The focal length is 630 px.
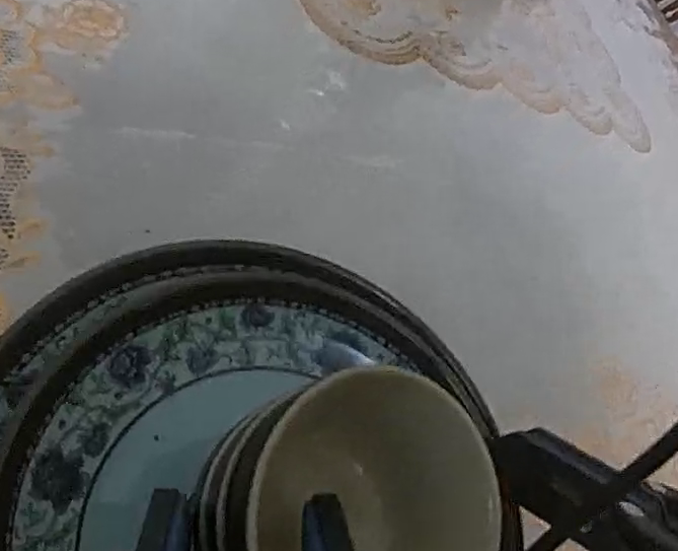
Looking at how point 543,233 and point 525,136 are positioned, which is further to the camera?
point 525,136

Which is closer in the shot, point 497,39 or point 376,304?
point 376,304

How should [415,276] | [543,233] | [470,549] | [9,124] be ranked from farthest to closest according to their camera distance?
[543,233]
[415,276]
[9,124]
[470,549]

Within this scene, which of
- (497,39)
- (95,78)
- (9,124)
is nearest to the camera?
(9,124)

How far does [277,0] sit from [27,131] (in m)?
0.138

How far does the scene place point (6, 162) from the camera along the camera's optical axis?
170mm

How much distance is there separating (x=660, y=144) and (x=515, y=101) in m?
0.185

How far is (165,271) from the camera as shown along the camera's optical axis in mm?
157

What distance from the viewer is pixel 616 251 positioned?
32.5 centimetres

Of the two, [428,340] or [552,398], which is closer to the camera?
[428,340]

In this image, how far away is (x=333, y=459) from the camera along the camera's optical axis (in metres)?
0.127

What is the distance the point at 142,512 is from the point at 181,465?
16mm

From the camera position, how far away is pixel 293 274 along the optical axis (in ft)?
0.575

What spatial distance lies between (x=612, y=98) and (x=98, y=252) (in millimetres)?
387

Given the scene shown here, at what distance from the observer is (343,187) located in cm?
23.4

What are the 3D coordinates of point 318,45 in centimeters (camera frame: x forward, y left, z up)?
(26.5, 0.6, 10.3)

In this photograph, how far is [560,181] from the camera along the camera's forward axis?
12.64 inches

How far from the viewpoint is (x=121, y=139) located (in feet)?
0.635

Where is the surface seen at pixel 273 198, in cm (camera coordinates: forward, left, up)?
(21.5, 2.3, 2.7)

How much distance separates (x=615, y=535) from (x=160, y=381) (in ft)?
0.391

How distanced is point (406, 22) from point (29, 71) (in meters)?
0.197

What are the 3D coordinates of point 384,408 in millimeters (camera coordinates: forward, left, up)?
(125, -10, -27)

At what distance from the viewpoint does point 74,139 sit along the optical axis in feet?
0.606
